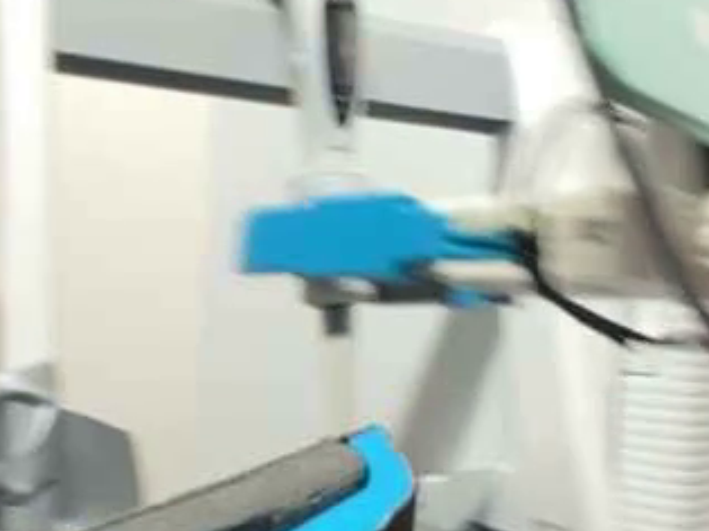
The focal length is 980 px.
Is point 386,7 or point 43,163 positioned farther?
point 386,7

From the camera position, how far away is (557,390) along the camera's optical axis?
0.50 metres

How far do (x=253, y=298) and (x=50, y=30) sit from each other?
0.34 meters

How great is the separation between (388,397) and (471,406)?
0.07 metres

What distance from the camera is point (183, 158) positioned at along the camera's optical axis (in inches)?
43.30

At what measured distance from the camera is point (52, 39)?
418 mm

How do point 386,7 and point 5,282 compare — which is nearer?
point 5,282

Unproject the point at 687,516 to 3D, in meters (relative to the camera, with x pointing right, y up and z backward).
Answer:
(0.170, -0.130, -0.518)

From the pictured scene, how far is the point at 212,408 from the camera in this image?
75.6 centimetres

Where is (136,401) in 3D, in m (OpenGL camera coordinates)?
(-0.242, -0.151, -1.068)

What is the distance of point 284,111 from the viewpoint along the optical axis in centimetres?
72.7

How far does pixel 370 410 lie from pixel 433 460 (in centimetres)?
5.9

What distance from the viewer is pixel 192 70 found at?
0.45 m

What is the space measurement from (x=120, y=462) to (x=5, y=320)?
0.07 m

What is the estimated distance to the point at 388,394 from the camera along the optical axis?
2.071 feet

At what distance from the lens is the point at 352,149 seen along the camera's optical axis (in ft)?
1.49

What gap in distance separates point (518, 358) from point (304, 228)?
174mm

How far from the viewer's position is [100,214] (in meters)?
1.05

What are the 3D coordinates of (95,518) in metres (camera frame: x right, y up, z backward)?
(-0.096, -0.094, -0.353)

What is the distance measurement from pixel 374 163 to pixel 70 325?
0.52 m
